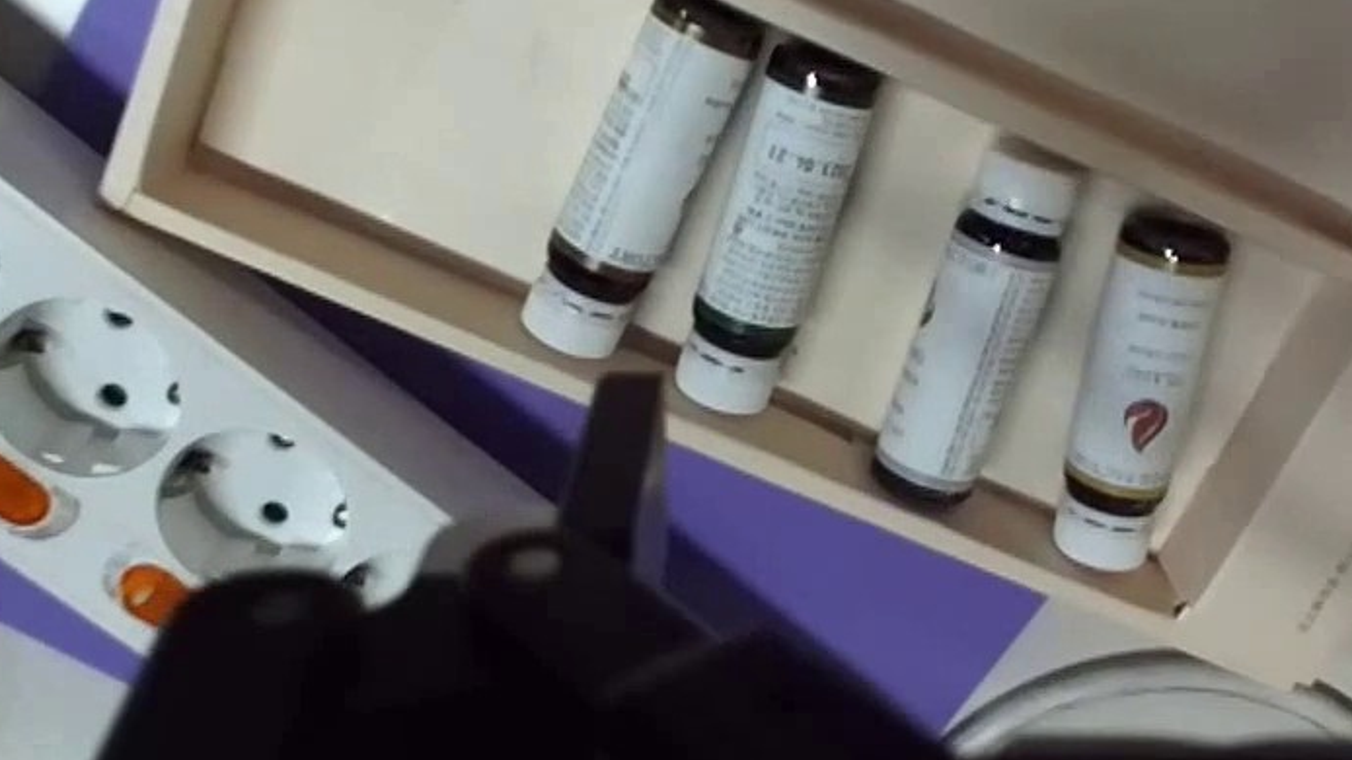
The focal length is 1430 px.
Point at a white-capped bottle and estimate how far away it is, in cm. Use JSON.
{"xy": [984, 306], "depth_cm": 30.4}
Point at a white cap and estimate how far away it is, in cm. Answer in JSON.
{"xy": [733, 380], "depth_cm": 31.1}
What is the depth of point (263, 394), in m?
0.289
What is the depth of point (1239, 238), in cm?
31.9
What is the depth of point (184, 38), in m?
0.279
